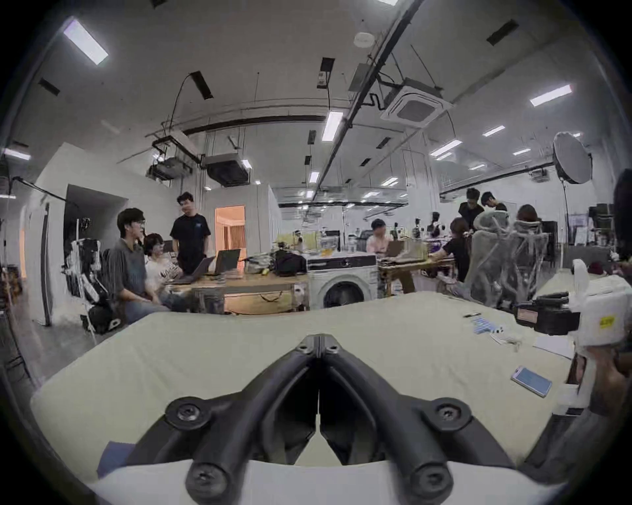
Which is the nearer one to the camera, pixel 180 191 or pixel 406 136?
pixel 180 191

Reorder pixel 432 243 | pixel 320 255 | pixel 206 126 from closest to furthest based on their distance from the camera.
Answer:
pixel 320 255, pixel 432 243, pixel 206 126

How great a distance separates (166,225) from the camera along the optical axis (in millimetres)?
4453

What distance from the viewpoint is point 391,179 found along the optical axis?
727.5 cm

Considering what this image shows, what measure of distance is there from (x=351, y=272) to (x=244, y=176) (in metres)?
5.429

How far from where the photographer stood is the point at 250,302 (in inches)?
66.12

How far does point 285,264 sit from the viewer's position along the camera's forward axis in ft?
4.481

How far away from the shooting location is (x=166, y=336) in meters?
0.642

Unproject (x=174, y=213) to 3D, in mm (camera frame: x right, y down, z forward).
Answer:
(-4591, -1278, 4890)

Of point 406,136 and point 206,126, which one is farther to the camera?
point 406,136

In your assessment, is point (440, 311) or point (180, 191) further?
point (180, 191)

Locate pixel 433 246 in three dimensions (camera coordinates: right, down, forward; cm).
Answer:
(131.6, -8.0, 185.6)

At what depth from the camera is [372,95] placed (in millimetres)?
2808

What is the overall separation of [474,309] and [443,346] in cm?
44.4

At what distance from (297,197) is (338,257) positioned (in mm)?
7578

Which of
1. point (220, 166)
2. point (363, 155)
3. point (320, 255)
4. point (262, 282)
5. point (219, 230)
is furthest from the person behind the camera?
point (363, 155)

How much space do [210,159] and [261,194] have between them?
216.0 cm

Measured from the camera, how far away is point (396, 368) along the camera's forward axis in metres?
0.475

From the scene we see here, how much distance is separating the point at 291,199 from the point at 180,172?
5001 mm

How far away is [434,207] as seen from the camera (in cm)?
590.0

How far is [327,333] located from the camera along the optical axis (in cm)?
78.5

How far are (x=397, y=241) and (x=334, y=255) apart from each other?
0.768m

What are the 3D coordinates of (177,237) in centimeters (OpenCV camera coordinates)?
(-177.1, -20.4, 196.8)
